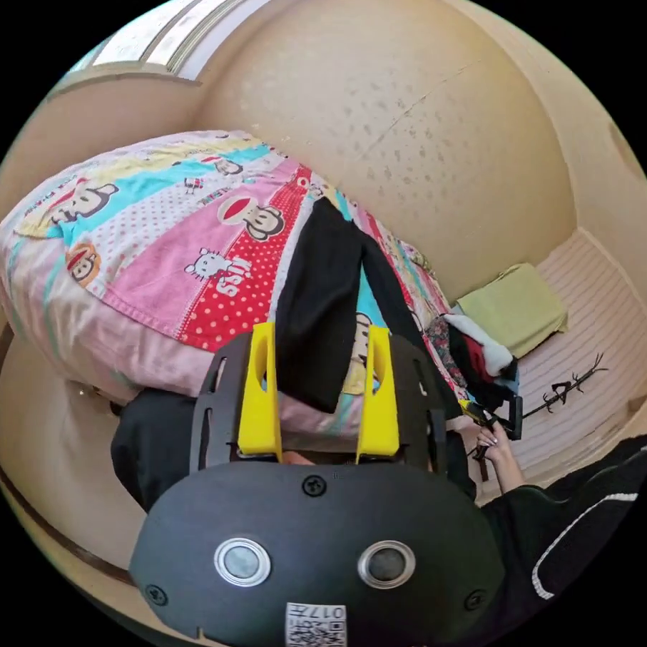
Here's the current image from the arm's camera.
The z-distance from the camera to the spot at (x=274, y=297) is 32 centimetres.
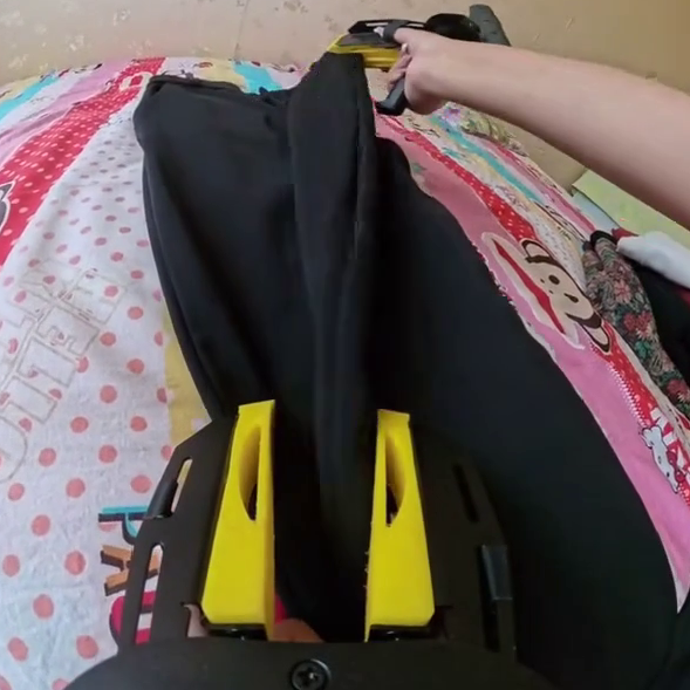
The z-distance from the camera to the spot at (x=62, y=647) is 5 centimetres.
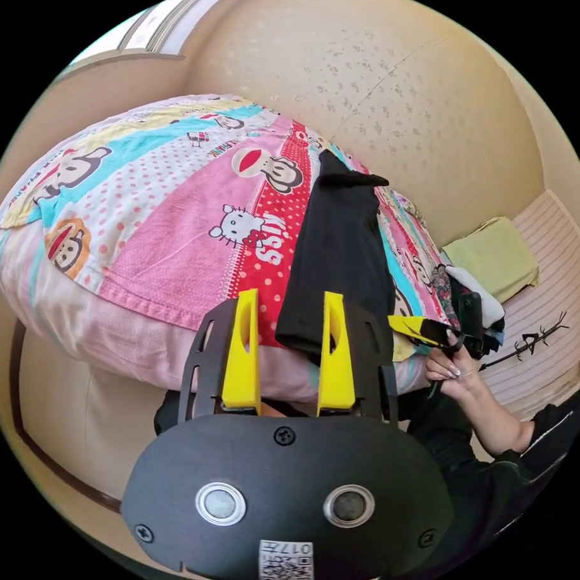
The z-distance from the camera to the spot at (x=219, y=365) is 7 centimetres.
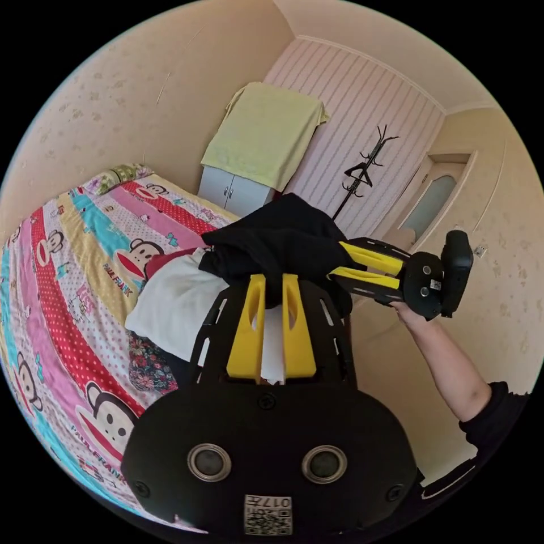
The z-distance from the camera to the spot at (x=382, y=190) is 149 centimetres.
